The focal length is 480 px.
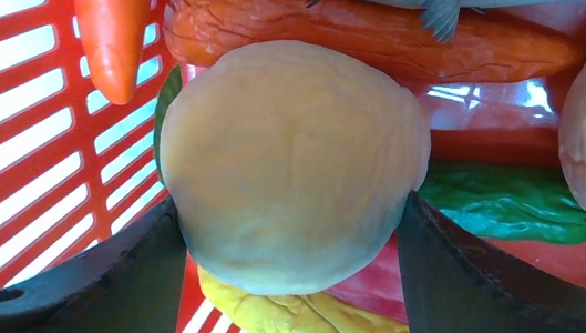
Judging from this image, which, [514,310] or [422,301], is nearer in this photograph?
[514,310]

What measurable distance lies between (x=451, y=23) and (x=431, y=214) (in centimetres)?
5.9

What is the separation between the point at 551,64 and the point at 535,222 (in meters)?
0.057

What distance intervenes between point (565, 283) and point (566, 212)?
102mm

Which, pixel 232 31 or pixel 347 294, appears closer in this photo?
pixel 232 31

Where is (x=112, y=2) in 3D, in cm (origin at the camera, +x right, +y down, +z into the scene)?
(-5.6, -5.1, 14.5)

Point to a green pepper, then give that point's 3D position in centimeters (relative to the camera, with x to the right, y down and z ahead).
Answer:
(504, 202), at (7.7, 1.3, 17.4)

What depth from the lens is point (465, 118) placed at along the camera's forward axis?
0.183 meters

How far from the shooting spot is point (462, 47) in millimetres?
153

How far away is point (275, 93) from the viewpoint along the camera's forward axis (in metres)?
0.125

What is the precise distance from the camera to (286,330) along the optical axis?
0.225 metres

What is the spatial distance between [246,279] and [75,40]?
10.0 centimetres

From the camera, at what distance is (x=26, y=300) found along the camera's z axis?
0.230 feet

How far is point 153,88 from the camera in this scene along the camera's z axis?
0.206 m

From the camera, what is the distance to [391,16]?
0.500ft

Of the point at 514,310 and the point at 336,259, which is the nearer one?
the point at 514,310

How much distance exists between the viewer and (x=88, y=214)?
19.3 centimetres

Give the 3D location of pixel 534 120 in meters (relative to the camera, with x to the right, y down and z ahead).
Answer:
(0.089, -0.017, 0.174)

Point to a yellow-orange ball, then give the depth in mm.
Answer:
(295, 151), 122 mm
